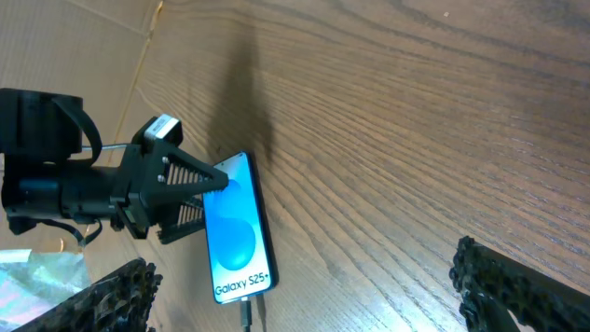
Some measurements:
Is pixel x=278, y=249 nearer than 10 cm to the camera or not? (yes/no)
No.
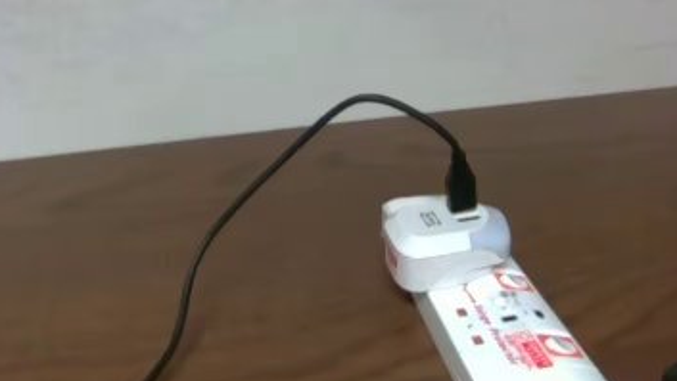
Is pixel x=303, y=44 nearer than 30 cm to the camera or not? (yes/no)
No.
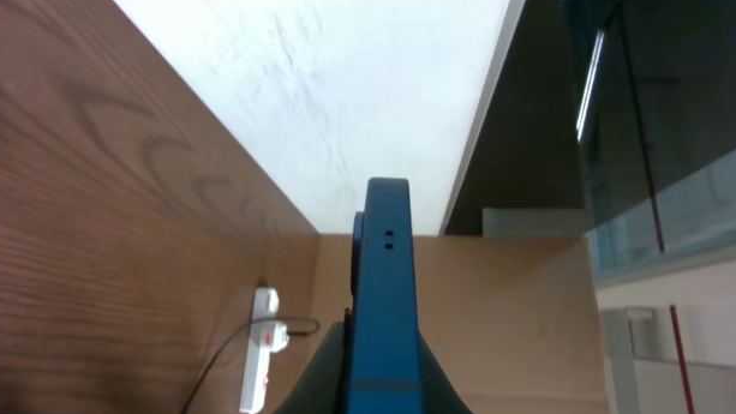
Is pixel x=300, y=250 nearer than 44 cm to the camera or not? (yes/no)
No.
